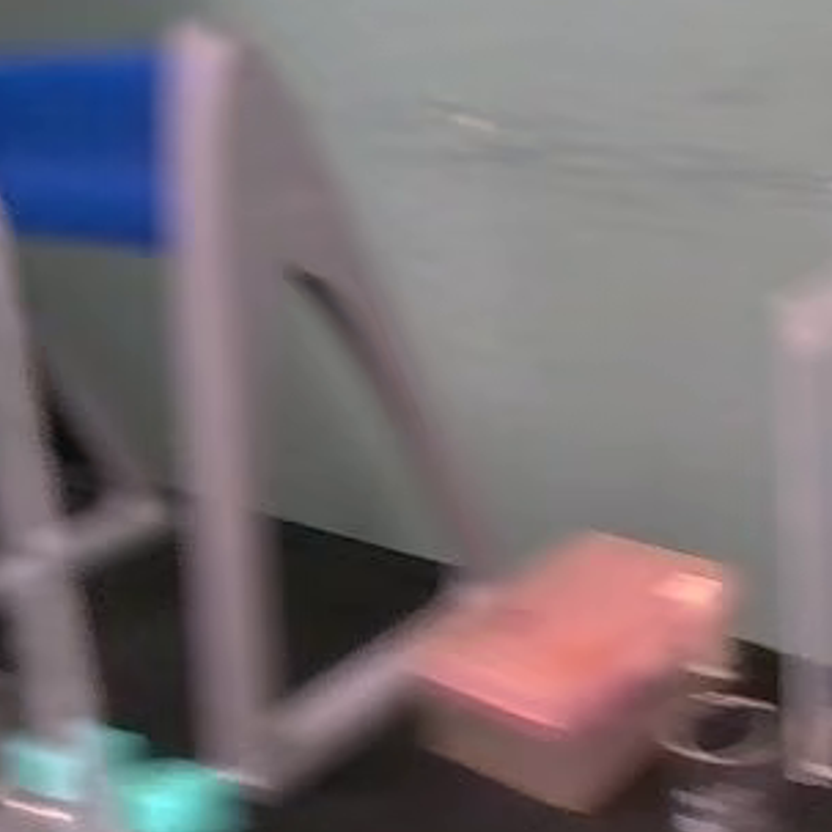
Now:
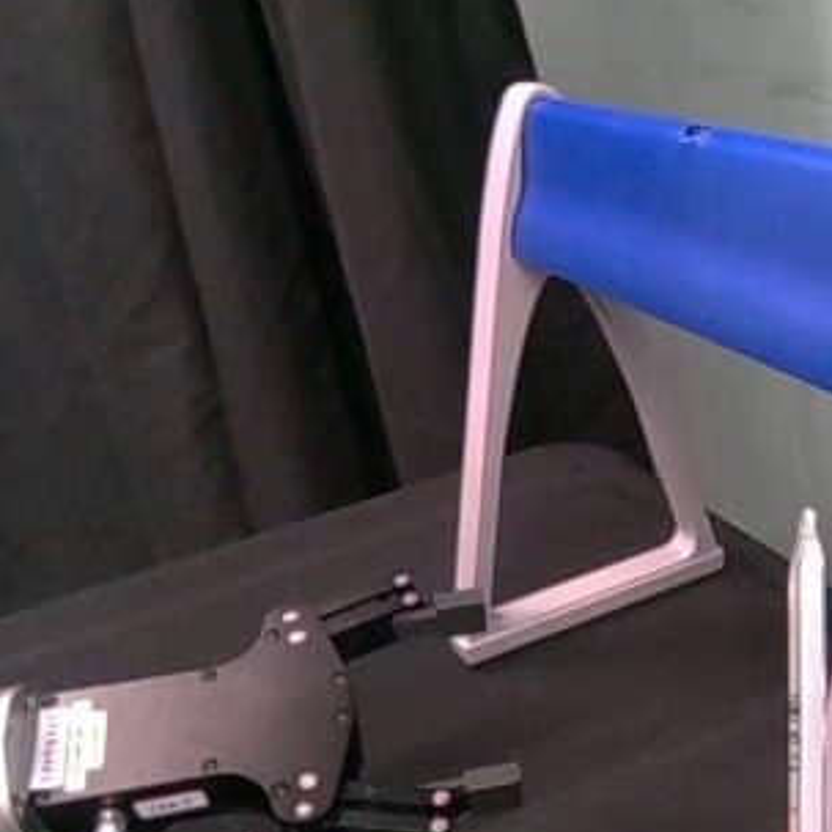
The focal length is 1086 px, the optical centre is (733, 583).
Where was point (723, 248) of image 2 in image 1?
[32, 149]
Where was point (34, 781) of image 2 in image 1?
out of view
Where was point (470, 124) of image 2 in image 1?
out of view
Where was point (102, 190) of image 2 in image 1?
out of view
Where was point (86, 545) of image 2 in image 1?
out of view
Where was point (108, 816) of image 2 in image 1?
out of view
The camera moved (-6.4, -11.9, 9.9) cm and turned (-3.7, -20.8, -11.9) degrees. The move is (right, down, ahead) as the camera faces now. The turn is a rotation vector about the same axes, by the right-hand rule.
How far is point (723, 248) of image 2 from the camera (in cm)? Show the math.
In image 1: (32, 149)
Lens distortion: too large to triangulate
Depth by eye: about 36.4 cm
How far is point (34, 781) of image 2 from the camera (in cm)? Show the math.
In image 1: out of view, so can't triangulate
Depth by eye: about 32.8 cm
